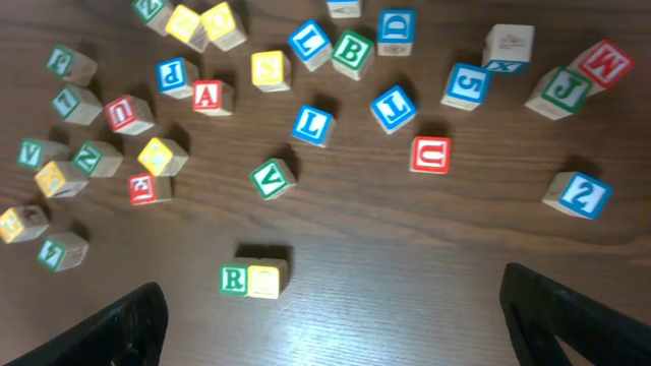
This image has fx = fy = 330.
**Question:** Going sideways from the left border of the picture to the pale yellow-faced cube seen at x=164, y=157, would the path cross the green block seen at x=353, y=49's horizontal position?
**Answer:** no

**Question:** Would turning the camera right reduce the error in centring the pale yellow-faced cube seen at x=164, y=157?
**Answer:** no

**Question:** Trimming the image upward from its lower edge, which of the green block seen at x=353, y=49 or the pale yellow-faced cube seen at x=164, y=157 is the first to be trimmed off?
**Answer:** the pale yellow-faced cube

